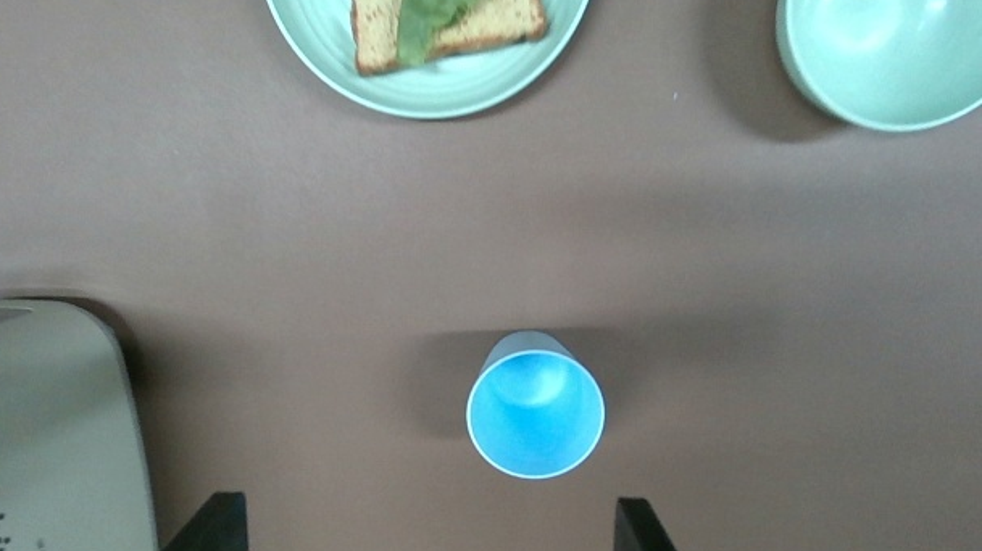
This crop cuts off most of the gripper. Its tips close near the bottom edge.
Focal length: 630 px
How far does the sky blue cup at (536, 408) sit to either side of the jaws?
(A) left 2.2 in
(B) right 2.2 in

(B) right 2.2 in

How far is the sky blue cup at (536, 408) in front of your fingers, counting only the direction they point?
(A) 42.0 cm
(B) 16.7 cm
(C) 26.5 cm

(C) 26.5 cm

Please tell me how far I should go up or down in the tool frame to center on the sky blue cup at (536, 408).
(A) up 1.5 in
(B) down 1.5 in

(B) down 1.5 in

